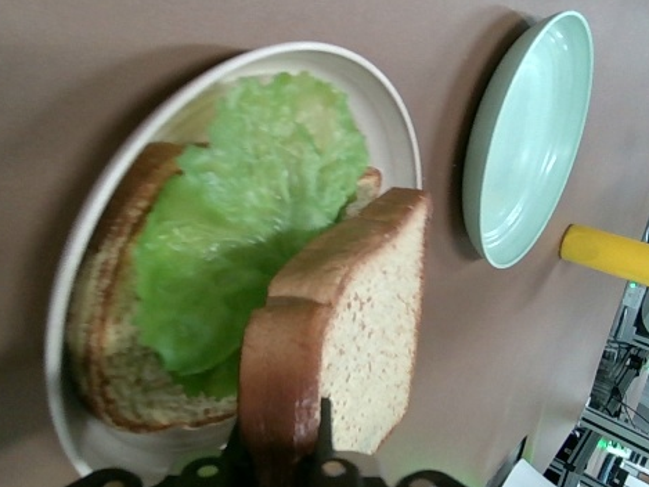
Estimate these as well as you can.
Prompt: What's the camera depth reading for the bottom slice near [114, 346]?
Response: Depth: 0.174 m.

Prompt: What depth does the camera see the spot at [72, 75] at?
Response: The camera is 0.159 m from the spot at [72, 75].

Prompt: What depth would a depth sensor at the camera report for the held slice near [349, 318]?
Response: Its depth is about 0.166 m.

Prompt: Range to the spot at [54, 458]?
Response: Close to 0.201 m.

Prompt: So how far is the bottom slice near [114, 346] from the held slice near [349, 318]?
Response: Somewhere around 0.077 m.

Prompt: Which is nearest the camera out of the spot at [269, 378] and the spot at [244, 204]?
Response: That would be the spot at [269, 378].

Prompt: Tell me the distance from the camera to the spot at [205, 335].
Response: Somewhere near 0.192 m.

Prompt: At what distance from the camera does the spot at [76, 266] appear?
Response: 0.163 m, roughly.

